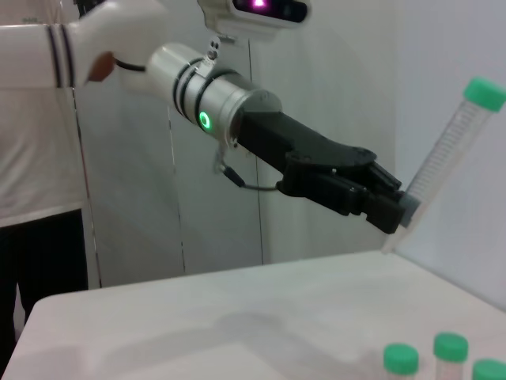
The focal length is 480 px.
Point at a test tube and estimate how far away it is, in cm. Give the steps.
Pixel: (451, 346)
Opposite edges: (436, 356), (466, 356)
Size in the image = 466 - 436 = 30 px
Physical size ≈ 1.7 cm
Depth = focal length × physical size / size in the image = 480 × 1.7 / 30 = 27.2 cm
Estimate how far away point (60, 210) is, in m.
0.957
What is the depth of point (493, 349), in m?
0.482
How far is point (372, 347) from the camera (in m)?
0.499
